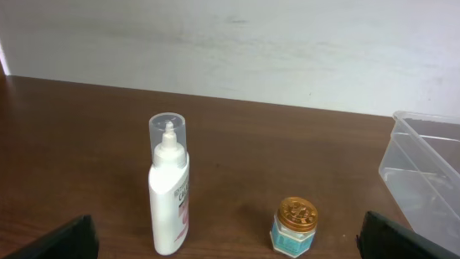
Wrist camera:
Relative to my fingers, the gold-lidded jar at 296,225 is on my right.
Ignoring sideways offset, the gold-lidded jar at 296,225 is ahead of the fingertips along the approach axis by 12.3 cm.
